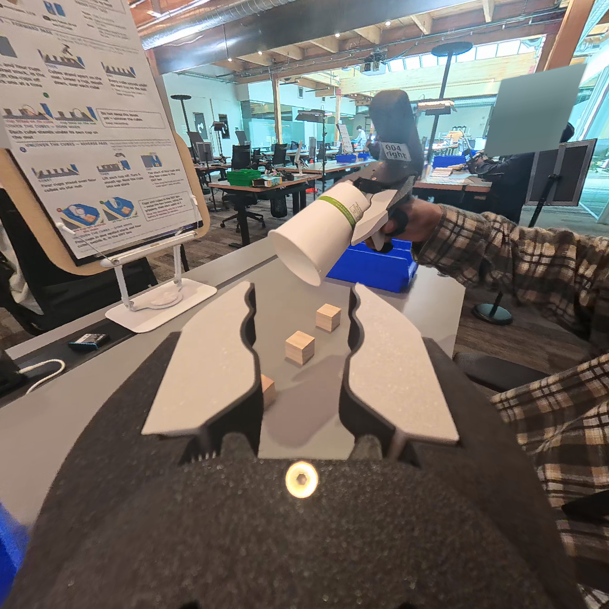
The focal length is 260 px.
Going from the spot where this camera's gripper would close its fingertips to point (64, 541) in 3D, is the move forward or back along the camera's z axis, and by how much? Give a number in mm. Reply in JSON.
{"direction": "back", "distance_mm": 99}

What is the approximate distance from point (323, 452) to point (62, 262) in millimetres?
520

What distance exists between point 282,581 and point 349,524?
0.013 meters

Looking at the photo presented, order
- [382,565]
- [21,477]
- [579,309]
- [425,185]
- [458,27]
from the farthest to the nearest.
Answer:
1. [458,27]
2. [425,185]
3. [579,309]
4. [21,477]
5. [382,565]

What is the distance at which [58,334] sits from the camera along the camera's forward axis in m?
0.549

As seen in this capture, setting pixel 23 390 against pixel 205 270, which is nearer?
pixel 23 390

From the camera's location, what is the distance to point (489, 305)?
6.204ft

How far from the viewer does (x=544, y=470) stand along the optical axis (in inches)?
11.61

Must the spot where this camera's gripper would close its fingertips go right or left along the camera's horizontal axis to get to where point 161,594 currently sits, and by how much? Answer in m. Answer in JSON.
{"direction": "left", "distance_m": 0.020}

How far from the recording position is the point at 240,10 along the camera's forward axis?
11.833 feet

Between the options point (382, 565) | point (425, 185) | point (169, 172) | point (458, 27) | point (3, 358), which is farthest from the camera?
point (458, 27)

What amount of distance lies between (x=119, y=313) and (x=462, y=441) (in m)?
0.726

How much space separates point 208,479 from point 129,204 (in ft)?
1.979

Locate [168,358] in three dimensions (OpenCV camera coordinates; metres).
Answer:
(-0.042, 0.017, 0.079)

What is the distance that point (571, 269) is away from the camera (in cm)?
33.4

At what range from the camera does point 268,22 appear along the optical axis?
3.907 metres

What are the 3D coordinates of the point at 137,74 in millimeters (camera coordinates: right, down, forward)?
(-323, -446, 494)

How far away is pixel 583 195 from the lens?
4.206 m

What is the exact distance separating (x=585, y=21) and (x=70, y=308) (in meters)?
4.682

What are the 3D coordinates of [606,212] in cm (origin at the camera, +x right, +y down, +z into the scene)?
(421.6, -129.0, 356.5)

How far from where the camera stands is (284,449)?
1.103 feet

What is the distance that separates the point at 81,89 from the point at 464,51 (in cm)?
381.6

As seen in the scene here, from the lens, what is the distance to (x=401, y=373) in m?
0.077

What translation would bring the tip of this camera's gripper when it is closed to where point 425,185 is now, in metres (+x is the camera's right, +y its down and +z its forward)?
(0.790, -0.765, 1.518)

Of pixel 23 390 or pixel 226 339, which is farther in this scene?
pixel 23 390

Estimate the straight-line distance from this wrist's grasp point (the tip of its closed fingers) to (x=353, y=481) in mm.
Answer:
105

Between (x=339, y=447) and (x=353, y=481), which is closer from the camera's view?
(x=353, y=481)
